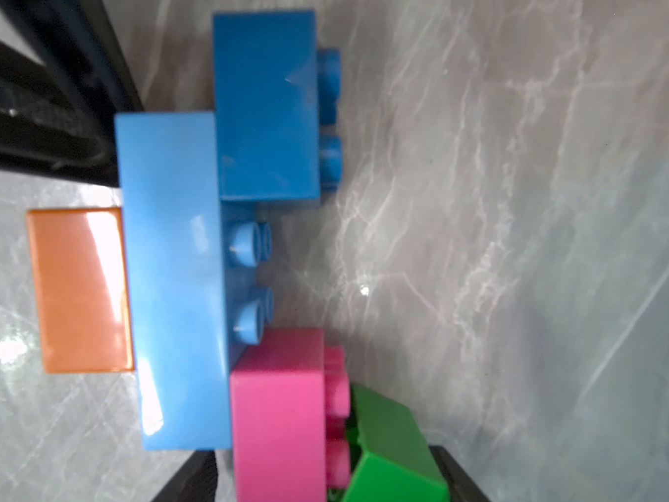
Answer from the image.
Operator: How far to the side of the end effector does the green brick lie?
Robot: Right 0.015 m
